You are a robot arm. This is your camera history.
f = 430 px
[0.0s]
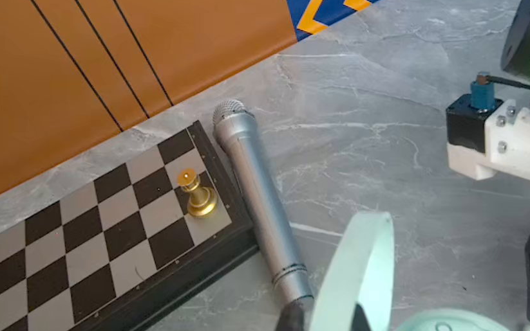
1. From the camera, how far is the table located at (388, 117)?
47.8cm
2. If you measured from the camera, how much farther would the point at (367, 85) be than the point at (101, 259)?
8.5cm
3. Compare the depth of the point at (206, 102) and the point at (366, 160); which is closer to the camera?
The point at (366, 160)
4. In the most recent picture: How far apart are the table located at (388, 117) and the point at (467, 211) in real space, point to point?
13.5cm
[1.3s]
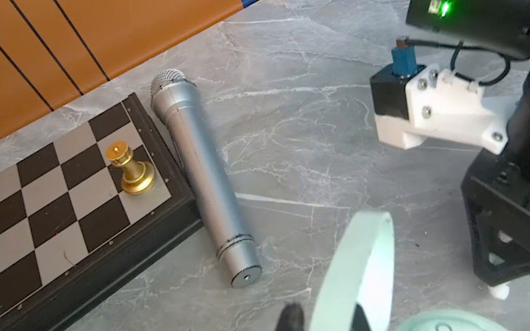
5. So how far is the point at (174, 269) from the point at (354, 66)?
25.9cm
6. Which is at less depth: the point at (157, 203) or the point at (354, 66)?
The point at (157, 203)
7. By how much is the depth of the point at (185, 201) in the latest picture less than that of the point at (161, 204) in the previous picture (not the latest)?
7.1cm
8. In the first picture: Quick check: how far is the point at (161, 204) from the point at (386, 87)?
28.0cm
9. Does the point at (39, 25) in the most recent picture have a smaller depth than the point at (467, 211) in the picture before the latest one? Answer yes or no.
No
